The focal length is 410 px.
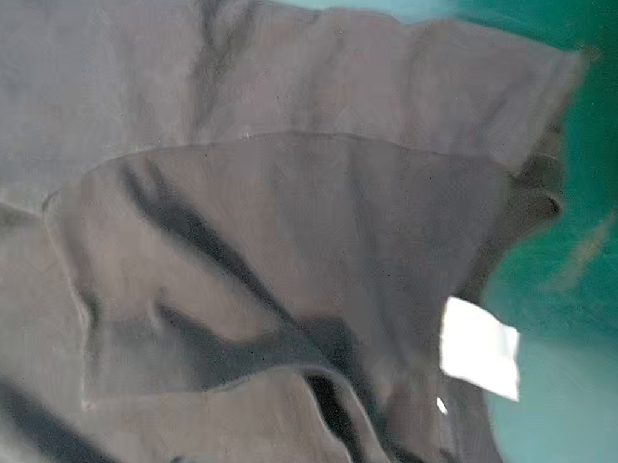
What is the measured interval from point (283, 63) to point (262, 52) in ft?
0.044

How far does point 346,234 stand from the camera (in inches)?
8.13

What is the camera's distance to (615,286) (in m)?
0.210

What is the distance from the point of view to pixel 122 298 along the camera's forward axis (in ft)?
0.658

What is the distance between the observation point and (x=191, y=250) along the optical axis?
20.5 cm

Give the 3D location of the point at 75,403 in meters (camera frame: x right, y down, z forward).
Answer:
(-0.116, 0.080, 0.193)

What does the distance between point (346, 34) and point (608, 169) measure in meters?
0.151

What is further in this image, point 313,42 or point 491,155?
point 313,42

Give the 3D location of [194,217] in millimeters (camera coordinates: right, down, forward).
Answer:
(-59, -6, 207)

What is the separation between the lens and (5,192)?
20.6 centimetres

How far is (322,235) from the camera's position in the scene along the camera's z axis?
0.207m

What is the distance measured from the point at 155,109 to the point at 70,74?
50 mm

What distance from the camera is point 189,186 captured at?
0.209 metres

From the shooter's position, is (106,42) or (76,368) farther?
(106,42)

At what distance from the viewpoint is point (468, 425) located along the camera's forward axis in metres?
0.197

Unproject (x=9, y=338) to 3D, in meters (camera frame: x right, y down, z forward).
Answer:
(-0.151, 0.051, 0.196)

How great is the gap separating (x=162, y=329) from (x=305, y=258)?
79 mm

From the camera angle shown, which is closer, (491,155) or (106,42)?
(491,155)

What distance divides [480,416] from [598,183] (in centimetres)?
12.8

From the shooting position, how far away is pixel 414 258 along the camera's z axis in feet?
0.663

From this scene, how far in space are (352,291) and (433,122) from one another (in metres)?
0.086
